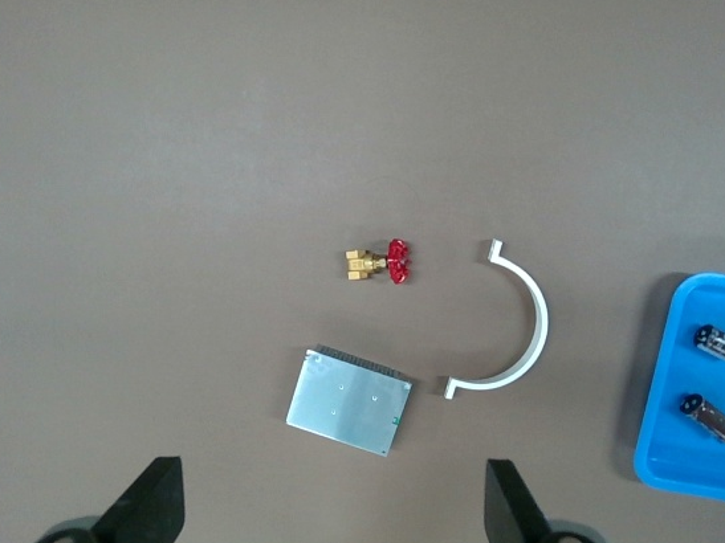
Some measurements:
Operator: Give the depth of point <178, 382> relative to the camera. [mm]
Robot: It's about 662 mm away.
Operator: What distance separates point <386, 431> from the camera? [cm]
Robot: It's 60.6 cm away.
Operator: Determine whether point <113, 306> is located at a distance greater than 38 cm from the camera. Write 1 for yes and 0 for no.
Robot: 1
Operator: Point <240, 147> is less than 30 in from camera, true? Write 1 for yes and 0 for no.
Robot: 1
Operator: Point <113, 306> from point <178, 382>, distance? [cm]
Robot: About 12.8 cm.
